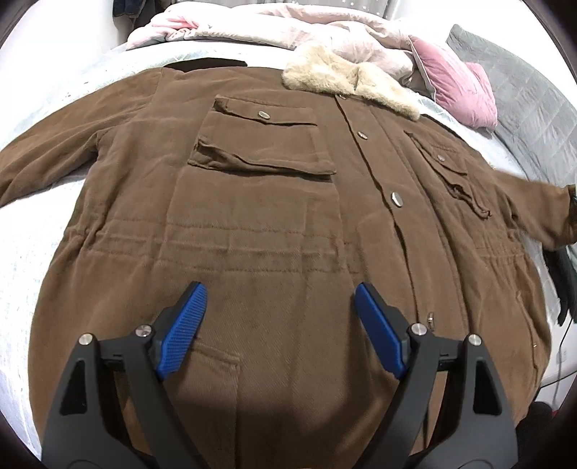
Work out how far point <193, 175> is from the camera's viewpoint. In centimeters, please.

It's about 14.4cm away.

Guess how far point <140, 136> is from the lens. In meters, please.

Point <140, 136> sits about 0.151m away.

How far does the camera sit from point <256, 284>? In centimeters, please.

11.4cm or so.

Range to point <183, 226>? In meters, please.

Its depth is about 0.121m.

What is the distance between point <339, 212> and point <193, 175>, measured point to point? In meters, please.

approx 0.105m

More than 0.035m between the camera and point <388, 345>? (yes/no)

yes

